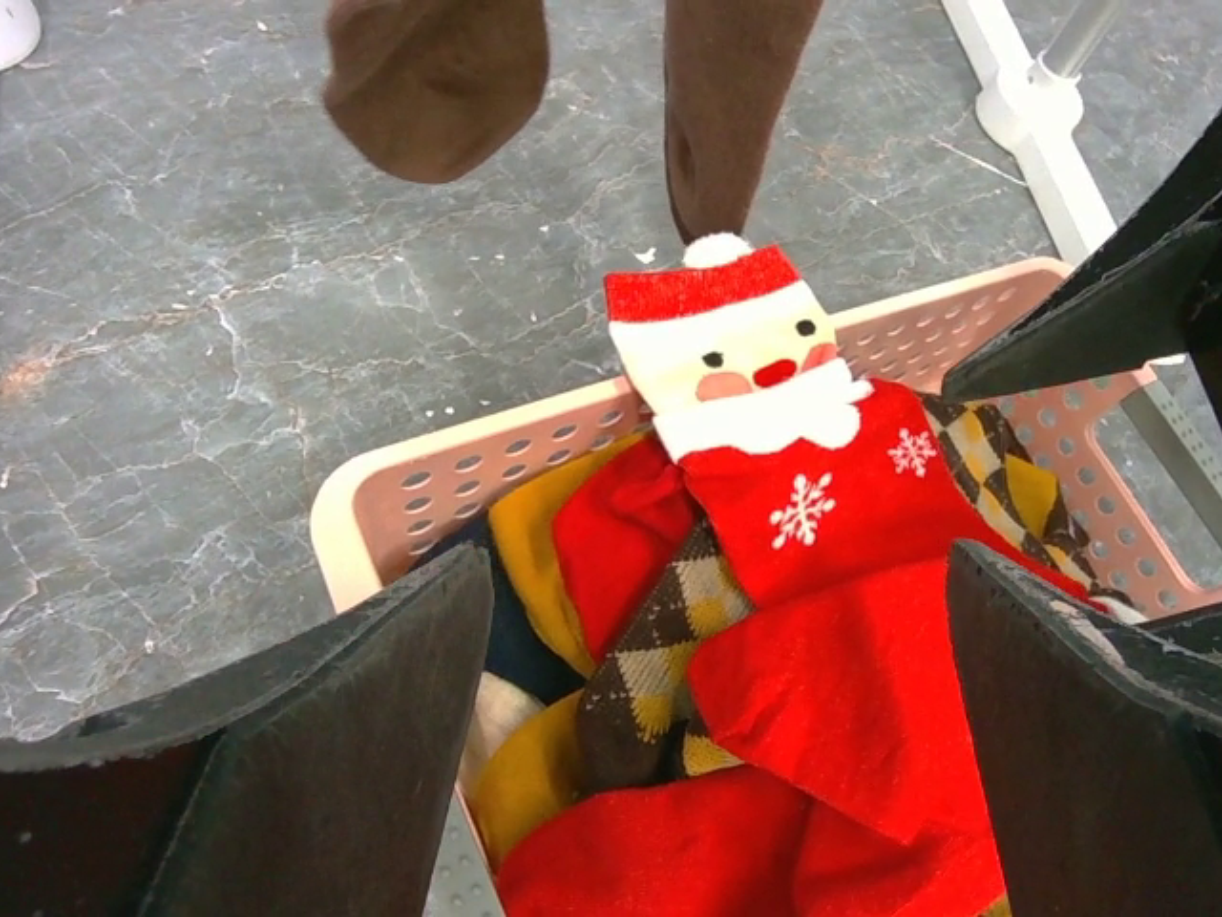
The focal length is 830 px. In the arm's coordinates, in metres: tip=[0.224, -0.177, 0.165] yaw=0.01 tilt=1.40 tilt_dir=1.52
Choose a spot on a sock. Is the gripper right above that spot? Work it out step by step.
Sock: at (621, 526)
Spot straight below the gripper: (616, 686)
Offset right in the picture ~ -0.003 m
Offset up in the picture ~ 0.044 m
Picture right, in the arm's axes = (cos(yaw), sin(yaw)) = (cos(0.01), sin(0.01)) = (1.000, 0.010)
Picture up, in the arm's axes = (-sin(yaw), cos(yaw)) = (-0.010, 1.000)
Move = offset right * picture right + offset up * picture up = -0.003 * (1.000, 0.010) + 0.044 * (-0.010, 1.000) = (-0.003, 0.044) m
Target = tip + move = (0.224, -0.177) + (-0.003, 0.044) = (0.221, -0.133) m
Distance to move = sqrt((-0.003)**2 + 0.044**2) = 0.044 m
Lined up (within 0.02 m)? 0.044 >= 0.02, so no
